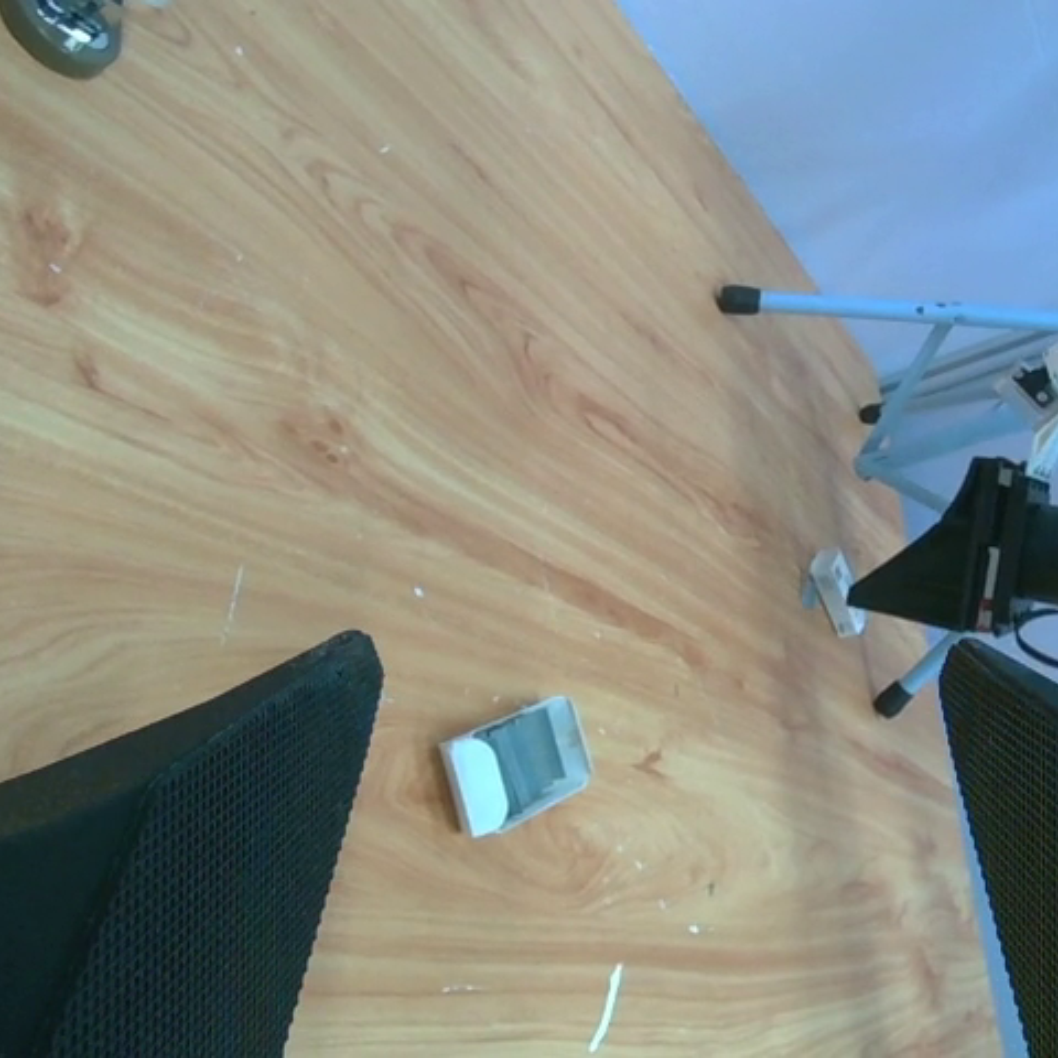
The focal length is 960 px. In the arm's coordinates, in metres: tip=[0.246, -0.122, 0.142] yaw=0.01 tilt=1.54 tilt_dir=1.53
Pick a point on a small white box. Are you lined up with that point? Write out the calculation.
Small white box: pixel (516, 761)
Spot straight below the gripper: (128, 810)
Offset right in the picture ≈ 0.114 m
Offset up in the picture ≈ 0.052 m
Picture right, in the arm's axes = (cos(yaw), sin(yaw)) = (cos(0.01), sin(0.01)) = (1.000, 0.010)
Picture up, in the arm's axes = (-sin(yaw), cos(yaw)) = (-0.010, 1.000)
Move = offset right × picture right + offset up × picture up = 0.114 × (1.000, 0.010) + 0.052 × (-0.010, 1.000) = (0.113, 0.053) m
New position = tip + move = (0.246, -0.122) + (0.113, 0.053) = (0.359, -0.069) m
Distance to move = √(0.113² + 0.053²) = 0.125 m
Lined up (within 0.02 m)? 0.125 ≥ 0.02, so no
